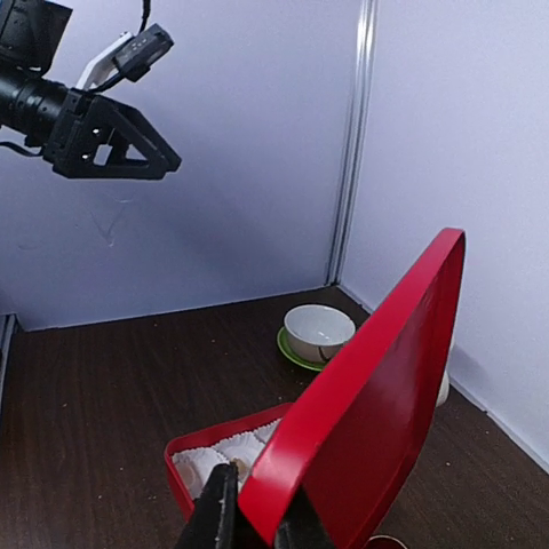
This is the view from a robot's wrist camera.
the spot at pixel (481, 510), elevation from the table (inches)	0
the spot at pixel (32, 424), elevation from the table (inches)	0
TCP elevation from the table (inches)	13
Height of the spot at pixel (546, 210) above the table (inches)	13
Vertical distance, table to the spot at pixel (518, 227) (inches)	11
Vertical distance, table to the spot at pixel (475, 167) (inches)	14
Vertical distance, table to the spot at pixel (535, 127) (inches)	17
